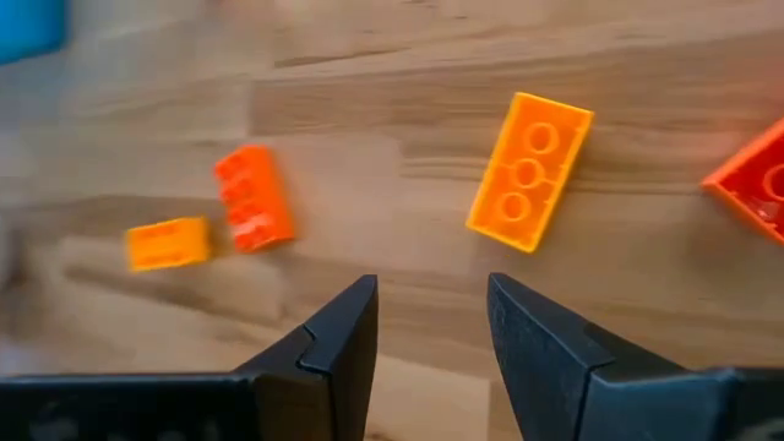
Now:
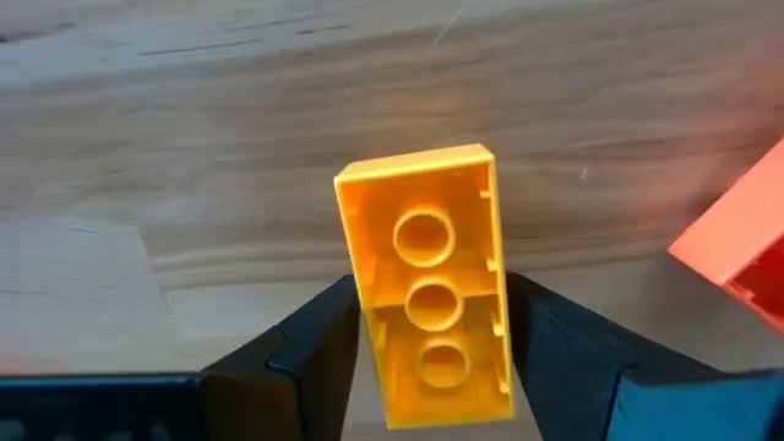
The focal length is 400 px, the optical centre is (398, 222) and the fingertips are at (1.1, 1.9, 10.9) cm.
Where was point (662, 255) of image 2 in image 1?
[696, 193]
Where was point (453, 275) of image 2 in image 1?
[543, 164]
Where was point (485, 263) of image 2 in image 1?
[559, 164]
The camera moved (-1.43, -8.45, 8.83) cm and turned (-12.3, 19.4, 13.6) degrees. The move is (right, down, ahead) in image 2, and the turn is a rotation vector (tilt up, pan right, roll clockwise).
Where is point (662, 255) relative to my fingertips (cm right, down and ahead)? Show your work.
In image 1: (696, 193)
Lens distortion: small
Corrected for the turn = (696, 193) rotated by (12.3, -19.4, -13.6) degrees = (510, 68)
Disparity in y = 68 - 255 = -187 px
Pixels from centre = 68 - 222 = -154 px
Depth = (focal length * move down - pixels from centre * move ahead) / disparity = (400 * (-8.45) - (-154) * 8.83) / (-187) = (-3380 - (-1359.82)) / (-187) = -2020.18 / (-187) = 10.8 cm
Right of the camera = (x - centre x) * depth / focal length = (662 - 398) * 10.8 / 400 = 7.1 cm
Down from the camera = (y - centre y) * depth / focal length = (255 - 222) * 10.8 / 400 = 0.9 cm
From the fingertips = (right, down, depth) - fingertips = (7.1, 0.9, 10.8) - (1.1, 1.9, 10.9) = (6.0, -1.0, -0.1) cm
Between the fingers? no
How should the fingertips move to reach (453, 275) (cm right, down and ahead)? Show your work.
In image 1: (543, 164)
Lens distortion: small
Corrected for the turn = (543, 164) rotated by (12.3, -19.4, -13.6) degrees = (379, 61)
Disparity in y = 61 - 275 = -214 px
Pixels from centre = 61 - 222 = -161 px
Depth = (focal length * move down - pixels from centre * move ahead) / disparity = (400 * (-8.45) - (-161) * 8.83) / (-214) = (-3380 - (-1421.63)) / (-214) = -1958.37 / (-214) = 9.2 cm
Right of the camera = (x - centre x) * depth / focal length = (453 - 398) * 9.2 / 400 = 1.3 cm
Down from the camera = (y - centre y) * depth / focal length = (275 - 222) * 9.2 / 400 = 1.2 cm
From the fingertips = (right, down, depth) - fingertips = (1.3, 1.2, 9.2) - (1.1, 1.9, 10.9) = (0.2, -0.7, -1.7) cm
Between the fingers? maybe
